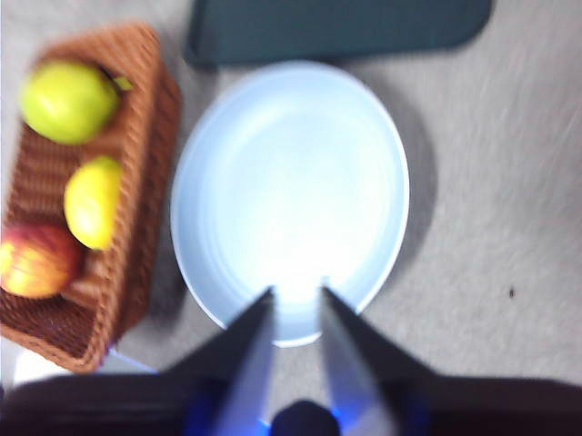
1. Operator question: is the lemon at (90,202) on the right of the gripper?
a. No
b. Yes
a. No
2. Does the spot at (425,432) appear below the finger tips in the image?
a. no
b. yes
b. yes
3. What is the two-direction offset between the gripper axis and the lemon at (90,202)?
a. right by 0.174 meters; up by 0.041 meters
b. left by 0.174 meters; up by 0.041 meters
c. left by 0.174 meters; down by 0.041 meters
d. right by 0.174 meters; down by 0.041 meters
c. left by 0.174 meters; down by 0.041 meters
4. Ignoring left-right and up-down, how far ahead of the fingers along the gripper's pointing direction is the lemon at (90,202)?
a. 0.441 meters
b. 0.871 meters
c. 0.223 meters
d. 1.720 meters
c. 0.223 meters
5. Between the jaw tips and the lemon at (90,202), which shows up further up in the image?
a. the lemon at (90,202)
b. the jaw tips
a. the lemon at (90,202)
